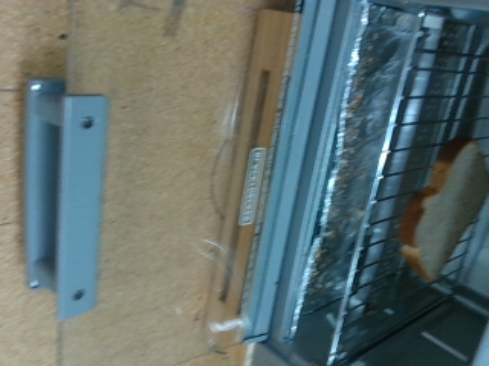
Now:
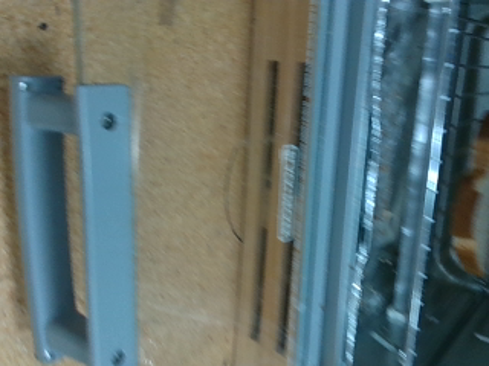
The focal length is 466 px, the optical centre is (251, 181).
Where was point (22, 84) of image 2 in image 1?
[34, 86]
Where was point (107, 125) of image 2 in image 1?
[87, 126]
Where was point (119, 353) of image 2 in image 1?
[81, 292]
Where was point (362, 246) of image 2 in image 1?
[317, 239]
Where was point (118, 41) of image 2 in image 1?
[123, 47]
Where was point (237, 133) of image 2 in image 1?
[228, 127]
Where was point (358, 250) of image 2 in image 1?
[312, 242]
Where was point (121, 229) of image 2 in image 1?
[92, 203]
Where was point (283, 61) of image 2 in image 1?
[273, 72]
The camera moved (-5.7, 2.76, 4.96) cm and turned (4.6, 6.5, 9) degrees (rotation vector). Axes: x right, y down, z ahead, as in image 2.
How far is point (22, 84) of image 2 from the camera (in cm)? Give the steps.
Match in image 1: (34, 86)
Lens distortion: small
With the camera's turn undone = (34, 86) rotated by (-4.6, -6.5, -9) degrees = (-42, 161)
Disparity in y = 161 - 84 = 77 px
Pixels from centre = 161 - 181 = -20 px
Depth = (focal length · move down - pixels from centre · move ahead) / disparity = (466 · 2.76 - (-20) · 4.96) / 77 = (1286.16 - (-99.2)) / 77 = 1385.36 / 77 = 18.0 cm
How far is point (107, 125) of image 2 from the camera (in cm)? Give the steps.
Match in image 1: (87, 126)
Lens distortion: small
With the camera's turn undone = (87, 126) rotated by (-4.6, -6.5, -9) degrees = (22, 193)
Disparity in x = 22 - 107 = -85 px
Pixels from centre = 22 - 251 = -229 px
Depth = (focal length · move right - pixels from centre · move ahead) / disparity = (466 · (-5.7) - (-229) · 4.96) / (-85) = (-2656.2 - (-1135.84)) / (-85) = -1520.36 / (-85) = 17.9 cm
